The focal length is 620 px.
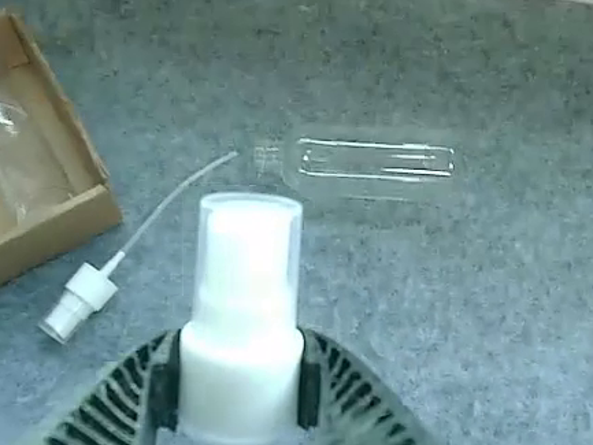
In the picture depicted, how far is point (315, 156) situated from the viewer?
0.382 meters

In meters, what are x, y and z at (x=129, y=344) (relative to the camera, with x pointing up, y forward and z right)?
(-0.066, 0.327, -0.090)

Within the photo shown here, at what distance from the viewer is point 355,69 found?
1.354 feet

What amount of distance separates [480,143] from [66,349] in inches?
10.64

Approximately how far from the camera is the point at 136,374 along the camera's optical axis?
0.109 metres

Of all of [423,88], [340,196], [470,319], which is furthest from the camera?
[423,88]

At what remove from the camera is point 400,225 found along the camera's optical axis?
0.360m

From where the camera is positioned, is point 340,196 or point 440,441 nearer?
point 440,441

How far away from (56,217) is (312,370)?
24.2 cm

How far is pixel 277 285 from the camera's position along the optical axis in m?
0.115

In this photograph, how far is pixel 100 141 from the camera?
387 mm

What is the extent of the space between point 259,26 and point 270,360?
1.167 ft

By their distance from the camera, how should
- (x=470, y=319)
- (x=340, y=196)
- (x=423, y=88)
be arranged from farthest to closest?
(x=423, y=88) > (x=340, y=196) > (x=470, y=319)

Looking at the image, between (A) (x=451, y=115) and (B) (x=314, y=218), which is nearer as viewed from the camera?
(B) (x=314, y=218)

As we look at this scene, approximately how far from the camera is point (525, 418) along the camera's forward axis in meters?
0.311

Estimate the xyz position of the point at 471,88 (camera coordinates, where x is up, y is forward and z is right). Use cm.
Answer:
(8.6, 40.5, 11.2)

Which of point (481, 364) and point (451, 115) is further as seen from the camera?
point (451, 115)

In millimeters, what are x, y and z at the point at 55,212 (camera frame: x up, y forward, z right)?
(5, 318, -126)

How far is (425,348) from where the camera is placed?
0.327 metres

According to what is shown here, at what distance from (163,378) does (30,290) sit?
10.35 inches

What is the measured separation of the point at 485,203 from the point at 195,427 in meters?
0.287

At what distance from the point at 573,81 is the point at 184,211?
0.856 ft

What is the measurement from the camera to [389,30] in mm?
427
